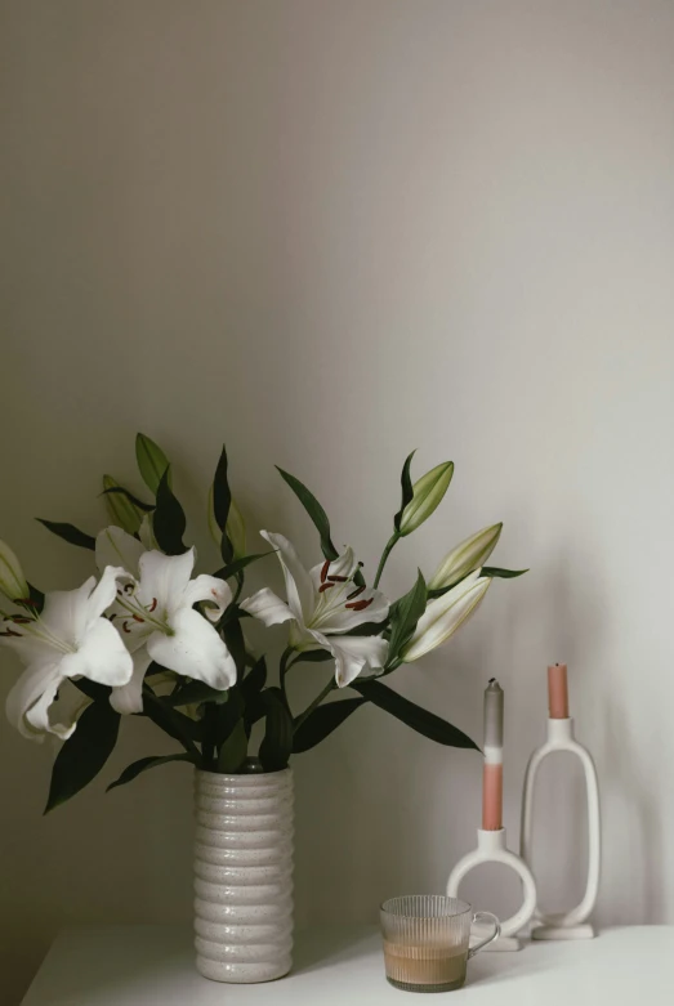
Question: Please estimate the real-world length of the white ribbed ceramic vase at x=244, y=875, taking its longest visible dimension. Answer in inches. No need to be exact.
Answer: 8 in

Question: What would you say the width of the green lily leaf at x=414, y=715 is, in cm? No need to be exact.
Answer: 2 cm

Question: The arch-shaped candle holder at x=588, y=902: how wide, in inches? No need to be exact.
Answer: 3 in

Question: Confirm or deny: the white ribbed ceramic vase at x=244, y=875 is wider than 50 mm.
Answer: Yes

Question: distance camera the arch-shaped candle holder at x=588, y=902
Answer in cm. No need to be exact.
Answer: 176 cm

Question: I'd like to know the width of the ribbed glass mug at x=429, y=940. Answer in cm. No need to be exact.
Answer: 10 cm

